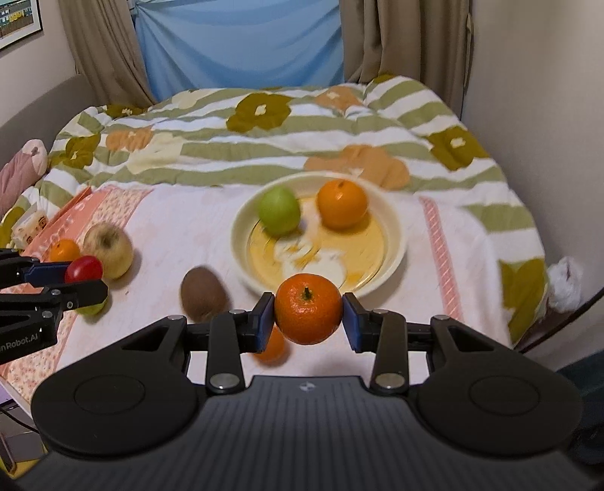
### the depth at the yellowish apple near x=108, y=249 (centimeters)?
28.1 cm.

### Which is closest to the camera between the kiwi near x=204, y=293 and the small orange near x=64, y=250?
The kiwi.

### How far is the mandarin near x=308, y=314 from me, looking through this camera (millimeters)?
121 mm.

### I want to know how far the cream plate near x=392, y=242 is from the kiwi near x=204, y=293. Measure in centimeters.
20.8 cm.

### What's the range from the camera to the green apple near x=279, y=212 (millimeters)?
313 mm.

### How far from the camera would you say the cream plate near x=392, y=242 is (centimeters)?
30.7 cm.

